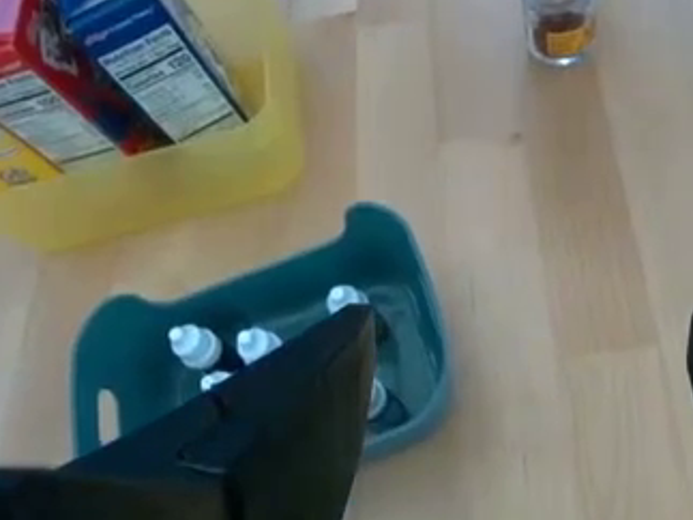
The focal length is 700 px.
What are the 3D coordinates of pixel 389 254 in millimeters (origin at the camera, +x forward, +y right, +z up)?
(325, 21, 3)

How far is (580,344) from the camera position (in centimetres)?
31.0

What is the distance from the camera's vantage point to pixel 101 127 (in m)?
0.378

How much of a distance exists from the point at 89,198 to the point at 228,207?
70 millimetres

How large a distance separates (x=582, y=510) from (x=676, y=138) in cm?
19.1

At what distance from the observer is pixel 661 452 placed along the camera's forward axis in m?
0.280

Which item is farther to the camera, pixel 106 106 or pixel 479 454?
pixel 106 106

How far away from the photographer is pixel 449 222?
360 mm

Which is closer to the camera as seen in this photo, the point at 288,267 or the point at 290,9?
the point at 288,267

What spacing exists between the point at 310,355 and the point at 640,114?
321 mm

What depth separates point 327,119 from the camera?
16.33 inches

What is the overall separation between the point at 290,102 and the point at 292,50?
67 millimetres

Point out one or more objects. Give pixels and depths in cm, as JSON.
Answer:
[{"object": "grey-blue tray", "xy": [119, 338], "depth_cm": 33.4}]

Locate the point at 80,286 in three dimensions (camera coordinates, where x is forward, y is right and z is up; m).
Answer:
(0.417, -0.145, -0.014)

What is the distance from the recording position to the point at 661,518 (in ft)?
0.886

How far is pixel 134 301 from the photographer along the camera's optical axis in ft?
1.091

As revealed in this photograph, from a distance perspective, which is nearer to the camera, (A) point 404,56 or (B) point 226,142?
(B) point 226,142

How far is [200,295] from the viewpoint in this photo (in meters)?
0.339
